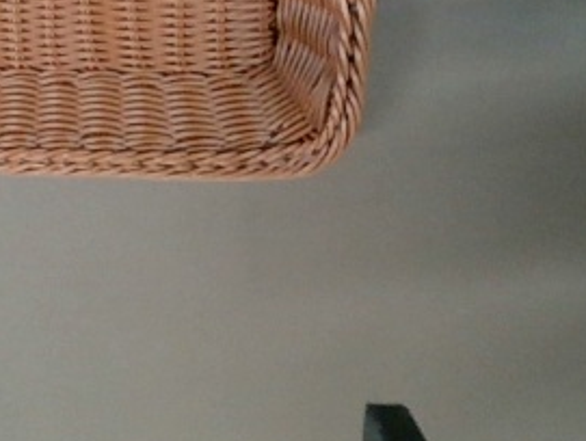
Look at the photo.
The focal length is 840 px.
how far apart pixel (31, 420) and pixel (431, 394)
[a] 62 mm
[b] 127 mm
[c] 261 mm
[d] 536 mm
c
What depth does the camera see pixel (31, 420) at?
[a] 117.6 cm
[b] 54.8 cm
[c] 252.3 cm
b
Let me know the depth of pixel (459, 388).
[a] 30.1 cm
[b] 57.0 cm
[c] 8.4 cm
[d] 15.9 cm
b
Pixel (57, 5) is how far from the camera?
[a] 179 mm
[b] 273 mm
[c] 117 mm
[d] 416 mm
d
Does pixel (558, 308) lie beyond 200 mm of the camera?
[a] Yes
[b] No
a
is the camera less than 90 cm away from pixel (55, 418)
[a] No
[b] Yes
b
